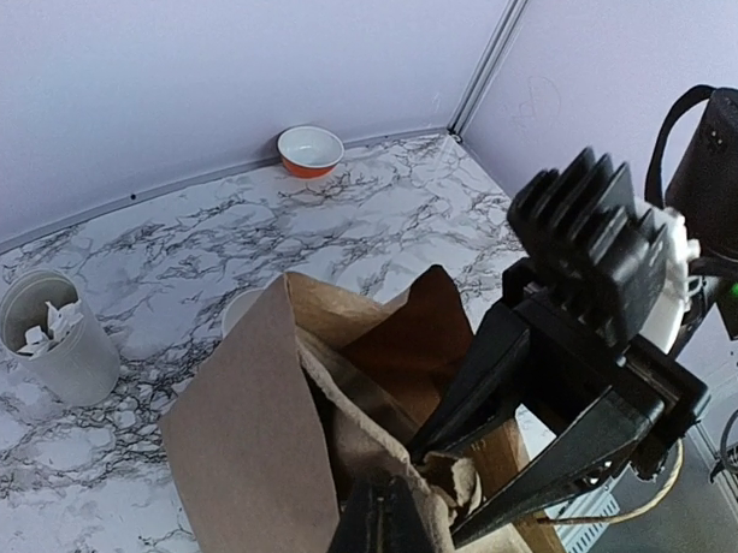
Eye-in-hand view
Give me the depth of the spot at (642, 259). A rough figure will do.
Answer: The depth is 7 cm.
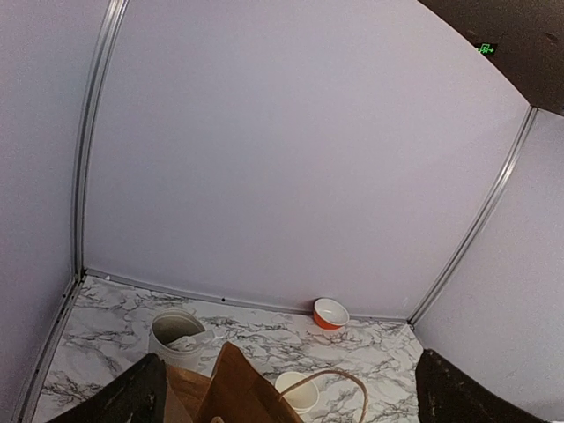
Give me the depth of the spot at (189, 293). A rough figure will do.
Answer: The depth is 79 cm.
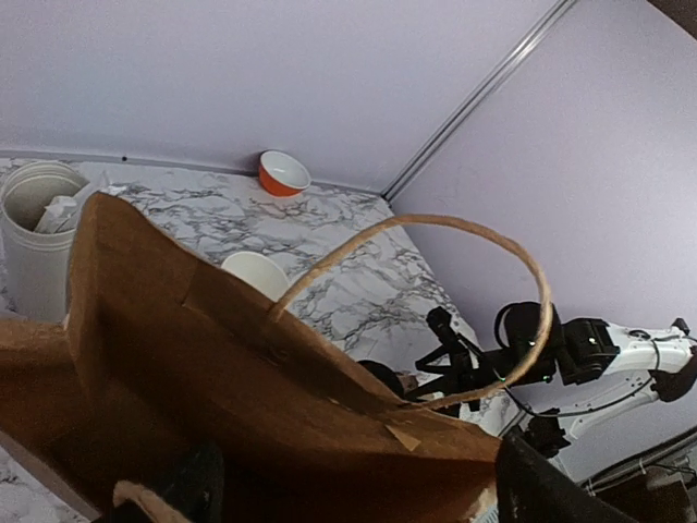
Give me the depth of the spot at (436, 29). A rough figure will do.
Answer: The depth is 67 cm.
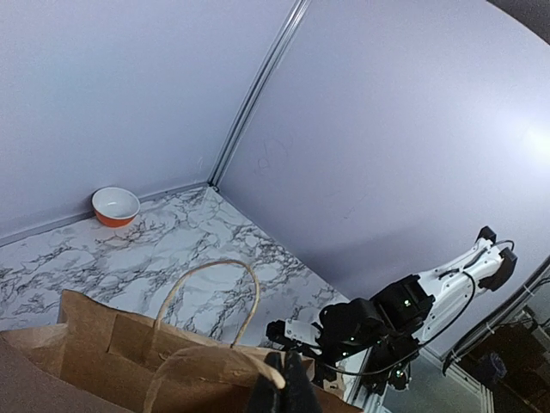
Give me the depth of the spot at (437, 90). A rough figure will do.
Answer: The depth is 64 cm.
